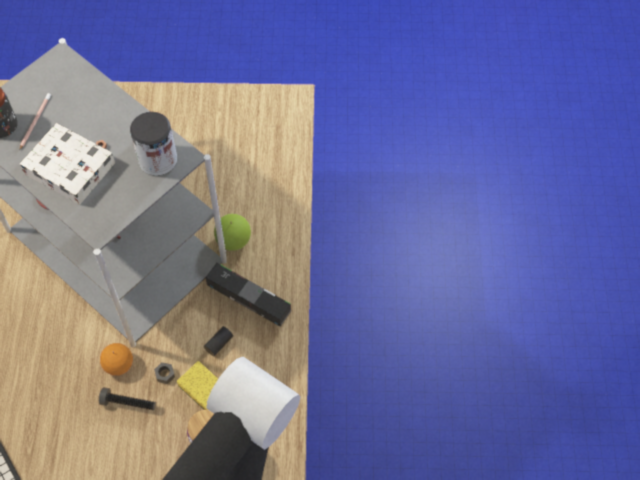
Tell me how far it is between the nut seen at (160, 369) and pixel (102, 59). Answer in m.
1.54 m.

So which is further, the can seen at (153, 143) or the nut seen at (160, 369)?
The nut.

What distance is pixel (5, 456) from the camera at in m?
2.08 m.

